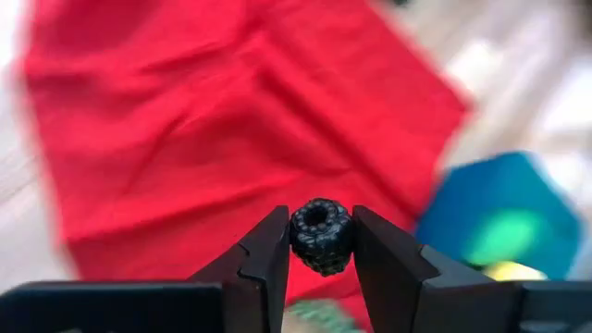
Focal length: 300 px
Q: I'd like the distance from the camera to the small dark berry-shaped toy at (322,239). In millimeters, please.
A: 97 mm.
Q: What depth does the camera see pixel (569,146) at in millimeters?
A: 384 mm.
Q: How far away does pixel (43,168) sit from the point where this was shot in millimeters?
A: 197 mm.
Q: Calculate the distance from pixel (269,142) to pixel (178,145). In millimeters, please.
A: 69 mm.
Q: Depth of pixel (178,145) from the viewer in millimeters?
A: 222 mm.
